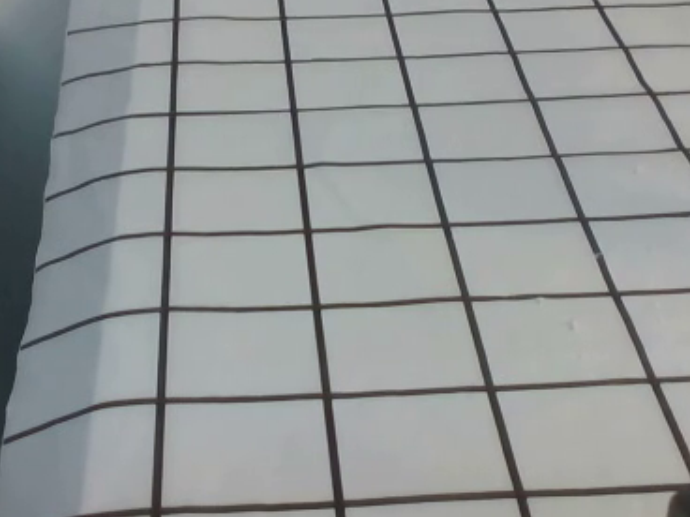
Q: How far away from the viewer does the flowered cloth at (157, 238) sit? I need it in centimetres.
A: No flowered cloth in view, so I can't say.
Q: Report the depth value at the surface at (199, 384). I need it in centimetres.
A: 35 centimeters.
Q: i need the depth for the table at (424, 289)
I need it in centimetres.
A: 39 centimeters.
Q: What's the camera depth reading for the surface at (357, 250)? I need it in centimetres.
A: 41 centimeters.
